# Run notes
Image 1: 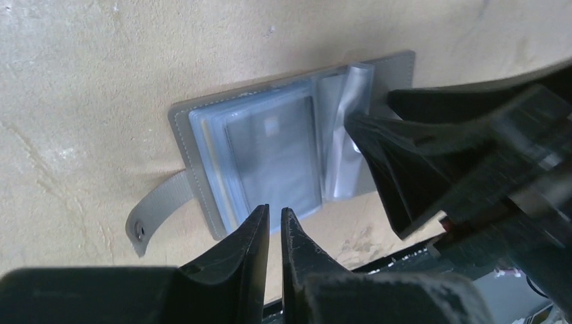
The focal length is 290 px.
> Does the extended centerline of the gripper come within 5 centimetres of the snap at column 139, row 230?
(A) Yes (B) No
(B) No
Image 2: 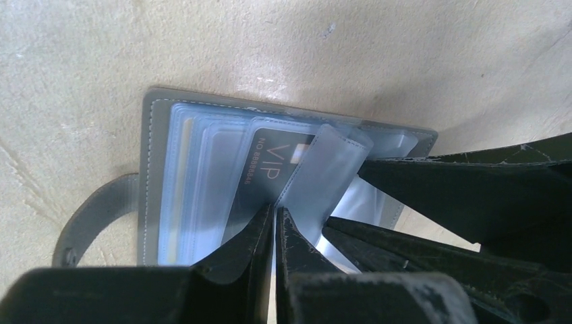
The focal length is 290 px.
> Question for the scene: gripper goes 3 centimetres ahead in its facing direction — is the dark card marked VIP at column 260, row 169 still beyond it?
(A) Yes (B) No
(B) No
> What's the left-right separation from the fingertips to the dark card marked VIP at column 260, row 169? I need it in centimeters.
left by 0.7 centimetres
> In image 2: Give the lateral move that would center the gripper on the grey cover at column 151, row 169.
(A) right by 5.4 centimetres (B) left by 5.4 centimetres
(B) left by 5.4 centimetres
